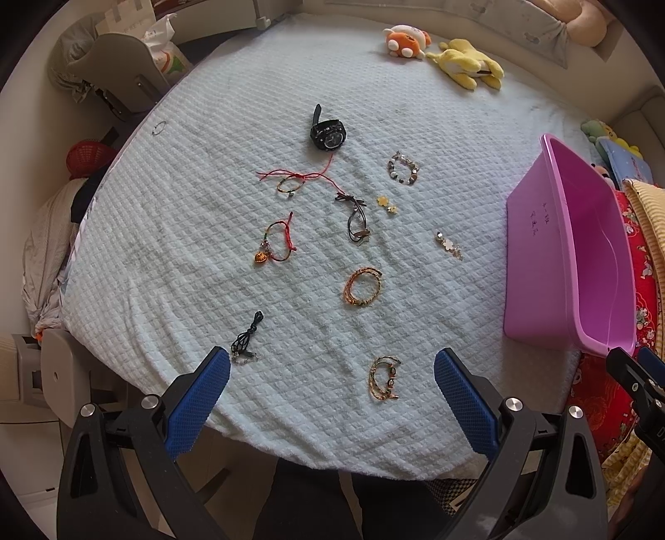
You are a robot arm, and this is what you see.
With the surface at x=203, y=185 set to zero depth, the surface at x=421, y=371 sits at -8.4 cm.
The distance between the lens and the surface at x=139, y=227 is 41.0 cm.
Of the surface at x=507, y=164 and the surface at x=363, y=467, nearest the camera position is the surface at x=363, y=467.
